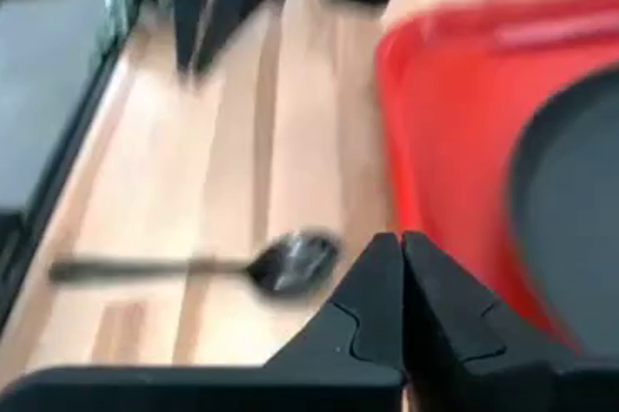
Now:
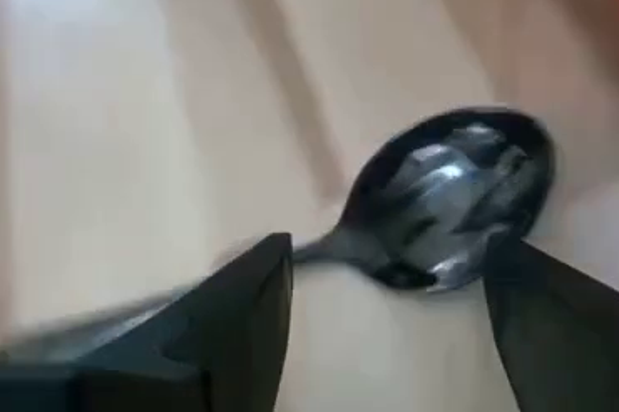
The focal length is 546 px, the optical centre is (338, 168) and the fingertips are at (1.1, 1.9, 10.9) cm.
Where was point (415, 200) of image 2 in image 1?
[283, 257]
